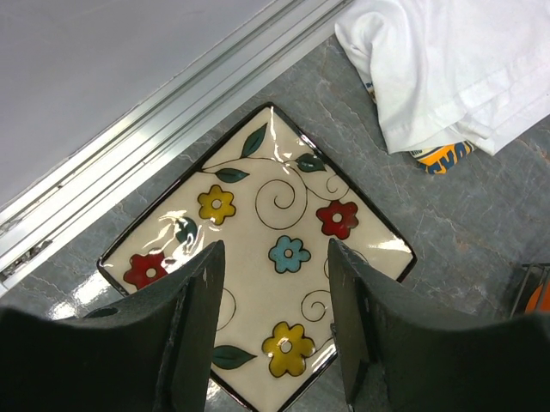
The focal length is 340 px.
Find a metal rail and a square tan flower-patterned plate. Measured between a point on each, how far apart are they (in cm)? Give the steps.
Metal rail: at (147, 120), depth ≈ 30.5 cm
Square tan flower-patterned plate: at (259, 249), depth ≈ 31.1 cm
Gap across the image ≈ 15.5 cm
Depth gap = 31.1 − 30.5 = 0.6 cm
Total distance = √(gap across the image² + depth gap²) = √(15.5² + 0.6²) = 15.5 cm
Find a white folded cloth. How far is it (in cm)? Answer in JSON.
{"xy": [447, 69], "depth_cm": 31.7}
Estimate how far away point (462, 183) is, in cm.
36.4
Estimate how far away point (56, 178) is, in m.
0.30
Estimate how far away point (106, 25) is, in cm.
21.7
